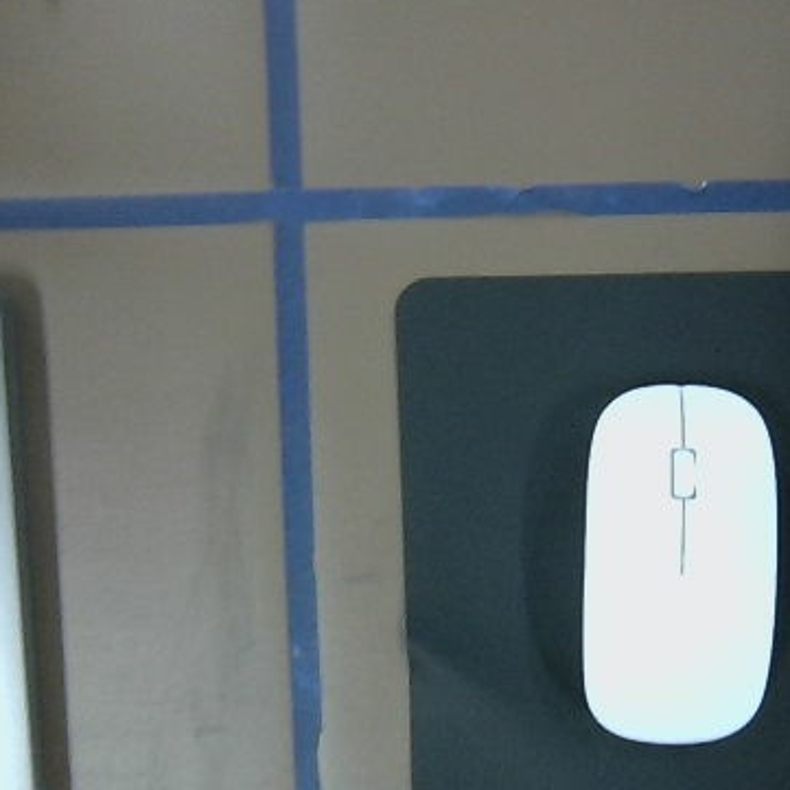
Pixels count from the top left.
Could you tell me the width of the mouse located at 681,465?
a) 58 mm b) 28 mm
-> a
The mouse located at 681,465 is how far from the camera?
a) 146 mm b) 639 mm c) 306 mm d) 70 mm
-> c
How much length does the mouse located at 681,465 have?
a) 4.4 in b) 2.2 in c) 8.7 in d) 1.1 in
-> a
